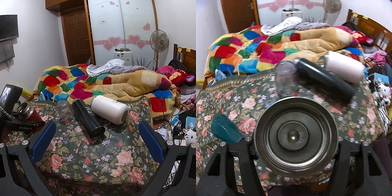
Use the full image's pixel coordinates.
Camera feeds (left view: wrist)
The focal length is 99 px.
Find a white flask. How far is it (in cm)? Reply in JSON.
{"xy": [109, 109], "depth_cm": 35.6}
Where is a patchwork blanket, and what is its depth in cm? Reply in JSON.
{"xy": [99, 84], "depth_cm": 88.9}
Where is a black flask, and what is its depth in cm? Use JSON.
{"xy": [88, 118], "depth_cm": 34.9}
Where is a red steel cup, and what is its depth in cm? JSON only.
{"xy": [29, 112], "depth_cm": 22.2}
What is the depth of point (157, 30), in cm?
122.4
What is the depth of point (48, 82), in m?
0.866
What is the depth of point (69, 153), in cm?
29.2
